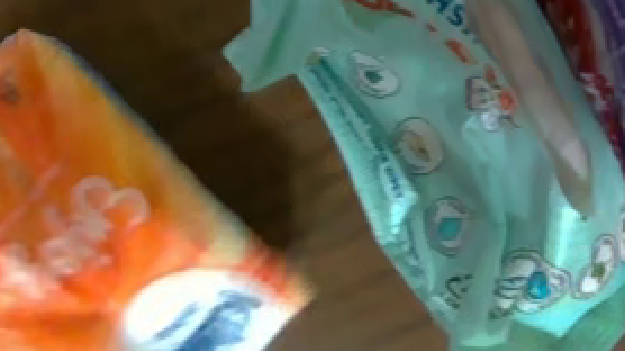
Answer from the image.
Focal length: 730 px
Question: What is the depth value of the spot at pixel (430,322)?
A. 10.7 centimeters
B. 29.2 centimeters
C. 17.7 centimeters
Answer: C

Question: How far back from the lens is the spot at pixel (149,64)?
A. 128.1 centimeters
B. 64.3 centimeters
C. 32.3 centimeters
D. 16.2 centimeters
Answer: D

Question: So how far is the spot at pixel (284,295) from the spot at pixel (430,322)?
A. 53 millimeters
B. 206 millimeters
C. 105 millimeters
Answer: A

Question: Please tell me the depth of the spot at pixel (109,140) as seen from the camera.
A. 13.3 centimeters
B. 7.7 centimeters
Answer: A

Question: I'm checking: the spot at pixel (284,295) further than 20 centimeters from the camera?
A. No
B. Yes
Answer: A

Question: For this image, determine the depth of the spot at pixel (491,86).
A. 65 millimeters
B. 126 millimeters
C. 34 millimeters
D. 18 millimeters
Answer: B

